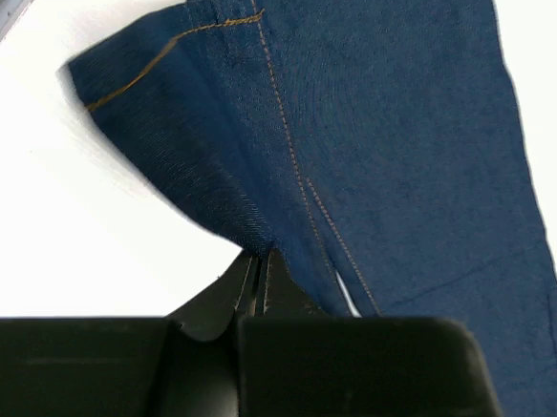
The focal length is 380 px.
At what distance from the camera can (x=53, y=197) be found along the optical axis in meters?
0.262

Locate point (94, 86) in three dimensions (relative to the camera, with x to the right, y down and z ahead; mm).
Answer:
(-101, -67, 204)

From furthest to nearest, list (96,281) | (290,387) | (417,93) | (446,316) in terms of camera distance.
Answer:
(446,316) > (96,281) > (417,93) > (290,387)

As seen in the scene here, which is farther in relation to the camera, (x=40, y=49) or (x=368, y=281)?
(x=368, y=281)

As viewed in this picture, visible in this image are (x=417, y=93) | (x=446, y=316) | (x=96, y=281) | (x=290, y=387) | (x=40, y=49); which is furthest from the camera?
(x=446, y=316)

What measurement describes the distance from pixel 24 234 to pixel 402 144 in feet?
0.937

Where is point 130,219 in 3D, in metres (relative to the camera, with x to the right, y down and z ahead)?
(-0.110, 0.009, 0.277)

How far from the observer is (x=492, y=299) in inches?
14.34

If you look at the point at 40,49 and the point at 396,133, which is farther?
the point at 396,133

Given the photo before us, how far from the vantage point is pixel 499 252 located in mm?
333

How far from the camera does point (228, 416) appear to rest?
0.072 meters

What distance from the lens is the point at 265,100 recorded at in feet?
0.802

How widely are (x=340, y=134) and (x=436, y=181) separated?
88 mm

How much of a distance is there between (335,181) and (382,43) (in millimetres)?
97

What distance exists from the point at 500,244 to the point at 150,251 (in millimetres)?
298

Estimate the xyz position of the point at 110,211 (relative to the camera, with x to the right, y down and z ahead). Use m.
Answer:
(-0.123, 0.002, 0.272)

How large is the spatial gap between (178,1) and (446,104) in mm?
184

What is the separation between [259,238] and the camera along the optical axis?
143 mm

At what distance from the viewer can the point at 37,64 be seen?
21.9 cm

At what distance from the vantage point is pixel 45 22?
0.209 metres

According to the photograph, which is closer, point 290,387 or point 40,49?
point 290,387

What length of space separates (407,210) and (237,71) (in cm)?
16.9

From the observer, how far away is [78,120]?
0.238 meters
